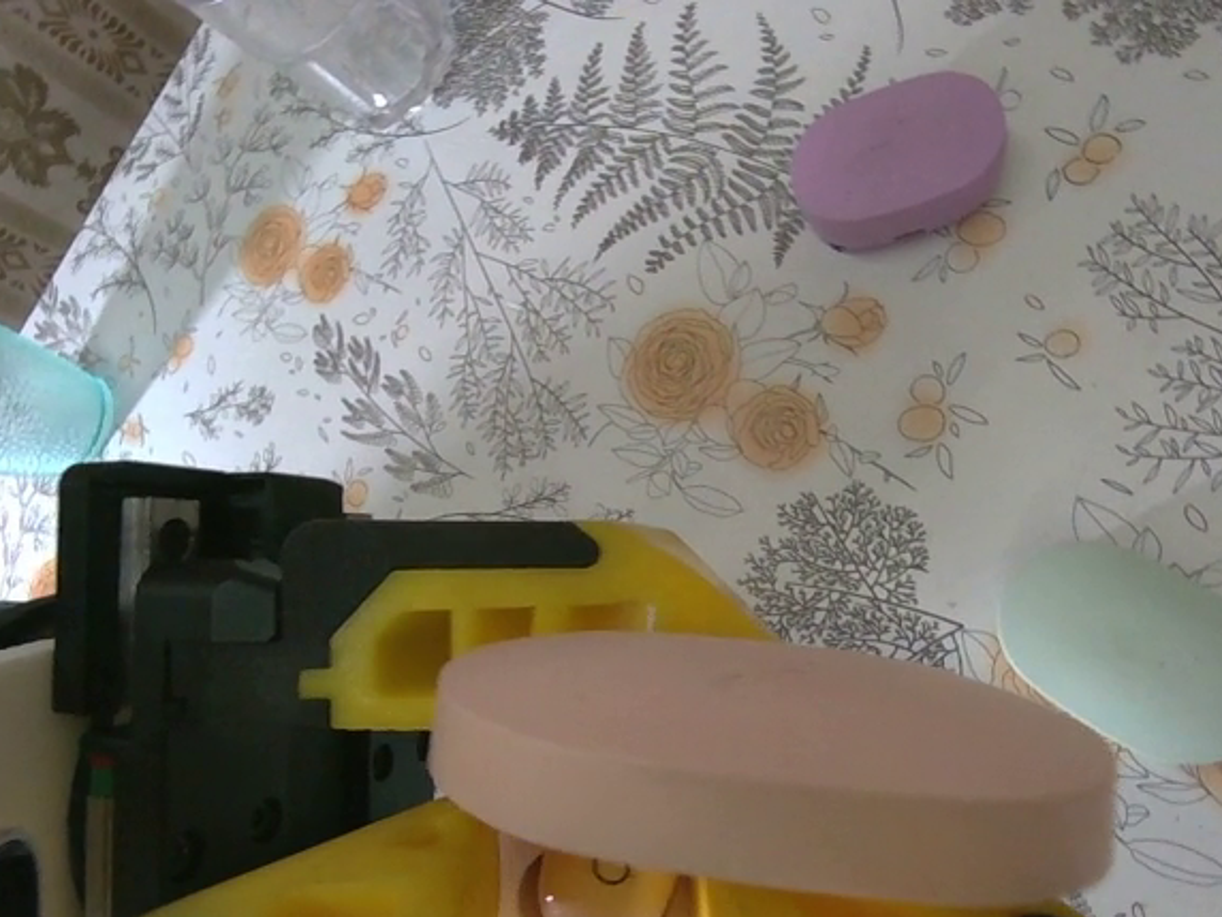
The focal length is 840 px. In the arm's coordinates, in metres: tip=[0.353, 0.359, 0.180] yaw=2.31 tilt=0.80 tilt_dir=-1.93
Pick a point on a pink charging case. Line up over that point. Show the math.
Pink charging case: pixel (772, 772)
Going straight down, the gripper lands at: (602, 828)
Gap right in the picture ≈ 0.027 m
Gap up in the picture ≈ 0.008 m
Picture right, in the arm's axes = (cos(yaw), sin(yaw)) = (cos(2.31), sin(2.31)) = (-0.674, 0.739)
Picture up, in the arm's axes = (-sin(yaw), cos(yaw)) = (-0.739, -0.674)
Move = gap right * picture right + gap up * picture up = 0.027 * (-0.674, 0.739) + 0.008 * (-0.739, -0.674) = (-0.024, 0.015) m
Target = tip + move = (0.353, 0.359) + (-0.024, 0.015) = (0.329, 0.374) m
Length of the move = sqrt((-0.024)^2 + 0.015^2) = 0.028 m
Lined up before moving (within 0.02 m)? 0.028 >= 0.02, so no
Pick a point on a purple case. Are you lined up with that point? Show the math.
Purple case: pixel (900, 157)
Going straight down, the gripper lands at: (602, 828)
Gap right in the picture ≈ 0.038 m
Gap up in the picture ≈ 0.167 m
Picture right, in the arm's axes = (cos(yaw), sin(yaw)) = (cos(2.31), sin(2.31)) = (-0.674, 0.739)
Picture up, in the arm's axes = (-sin(yaw), cos(yaw)) = (-0.739, -0.674)
Move = gap right * picture right + gap up * picture up = 0.038 * (-0.674, 0.739) + 0.167 * (-0.739, -0.674) = (-0.149, -0.084) m
Target = tip + move = (0.353, 0.359) + (-0.149, -0.084) = (0.204, 0.275) m
Length of the move = sqrt((-0.149)^2 + (-0.084)^2) = 0.171 m
Lined up (within 0.02 m)? 0.171 >= 0.02, so no
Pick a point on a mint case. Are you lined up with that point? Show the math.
Mint case: pixel (1141, 653)
Going straight down, the gripper lands at: (602, 828)
Gap right in the picture ≈ 0.075 m
Gap up in the picture ≈ 0.025 m
Picture right, in the arm's axes = (cos(yaw), sin(yaw)) = (cos(2.31), sin(2.31)) = (-0.674, 0.739)
Picture up, in the arm's axes = (-sin(yaw), cos(yaw)) = (-0.739, -0.674)
Move = gap right * picture right + gap up * picture up = 0.075 * (-0.674, 0.739) + 0.025 * (-0.739, -0.674) = (-0.069, 0.039) m
Target = tip + move = (0.353, 0.359) + (-0.069, 0.039) = (0.284, 0.398) m
Length of the move = sqrt((-0.069)^2 + 0.039^2) = 0.079 m
Lined up (within 0.02 m)? 0.079 >= 0.02, so no
